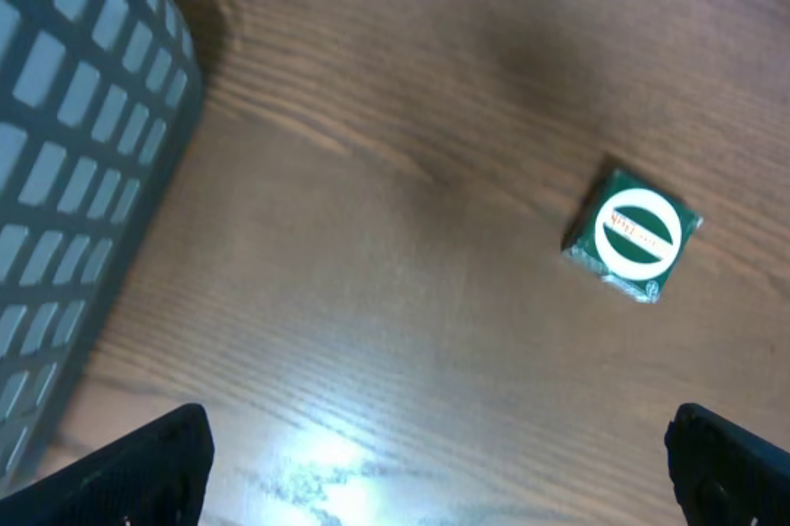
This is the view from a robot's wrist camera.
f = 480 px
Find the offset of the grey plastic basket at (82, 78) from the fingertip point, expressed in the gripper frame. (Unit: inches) left 5.7 inches; up 2.2 inches; forward 5.4 inches
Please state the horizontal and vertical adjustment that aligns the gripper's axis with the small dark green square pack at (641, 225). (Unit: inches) right 5.1 inches; down 1.5 inches
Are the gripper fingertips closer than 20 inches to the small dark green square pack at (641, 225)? yep
